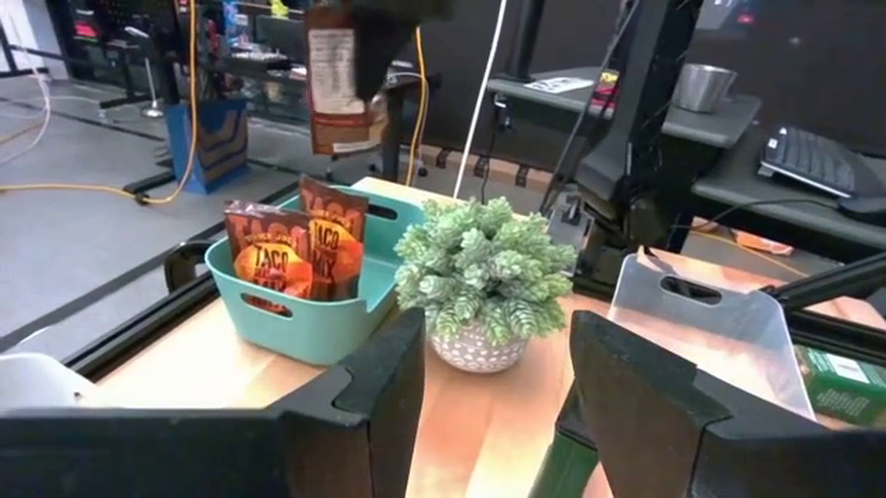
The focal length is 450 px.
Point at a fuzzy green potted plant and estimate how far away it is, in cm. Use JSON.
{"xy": [483, 277], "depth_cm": 32.7}
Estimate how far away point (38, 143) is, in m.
2.89
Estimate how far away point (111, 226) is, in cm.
214.6
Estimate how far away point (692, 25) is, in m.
0.40
